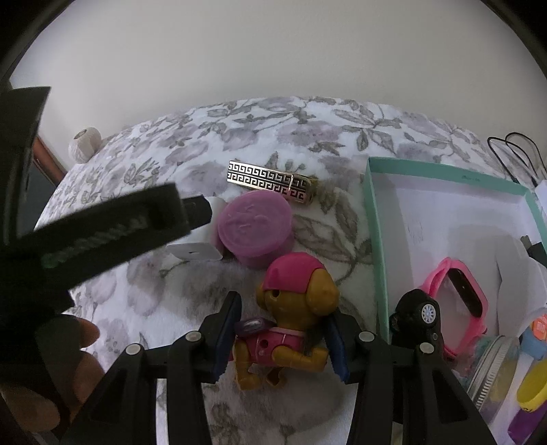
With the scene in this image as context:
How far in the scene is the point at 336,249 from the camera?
0.14m

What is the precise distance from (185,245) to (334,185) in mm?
127

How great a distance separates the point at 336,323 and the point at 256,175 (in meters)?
0.13

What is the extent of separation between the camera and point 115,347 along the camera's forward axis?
0.13 meters

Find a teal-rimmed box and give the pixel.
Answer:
[373, 219]

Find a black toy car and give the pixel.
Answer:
[419,317]

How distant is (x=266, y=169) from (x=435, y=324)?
16.0 centimetres

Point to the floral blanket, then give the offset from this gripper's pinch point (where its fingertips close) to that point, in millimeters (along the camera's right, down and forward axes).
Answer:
[191,151], offset (-112, -154, 111)

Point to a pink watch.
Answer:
[461, 290]

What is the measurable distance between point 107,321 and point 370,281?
0.23 metres

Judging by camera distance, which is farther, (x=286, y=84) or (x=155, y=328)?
(x=286, y=84)

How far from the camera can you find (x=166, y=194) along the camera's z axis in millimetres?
62

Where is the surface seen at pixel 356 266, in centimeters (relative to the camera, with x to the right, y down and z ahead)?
(5.3, 1.7, 13.4)

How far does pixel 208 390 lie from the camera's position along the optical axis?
0.354 feet

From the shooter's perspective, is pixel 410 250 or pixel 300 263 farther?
pixel 410 250

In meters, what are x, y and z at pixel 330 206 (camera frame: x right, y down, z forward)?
(0.042, -0.027, 0.160)

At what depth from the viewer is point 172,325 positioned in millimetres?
134

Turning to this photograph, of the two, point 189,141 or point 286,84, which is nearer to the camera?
point 189,141

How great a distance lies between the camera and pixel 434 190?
0.15m

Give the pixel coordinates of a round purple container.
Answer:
[255,228]

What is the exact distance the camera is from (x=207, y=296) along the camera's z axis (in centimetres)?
14.1

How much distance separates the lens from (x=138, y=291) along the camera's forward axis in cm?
15.2

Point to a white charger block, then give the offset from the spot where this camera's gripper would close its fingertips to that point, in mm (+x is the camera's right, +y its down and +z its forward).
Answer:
(195, 252), offset (-61, -29, 16)
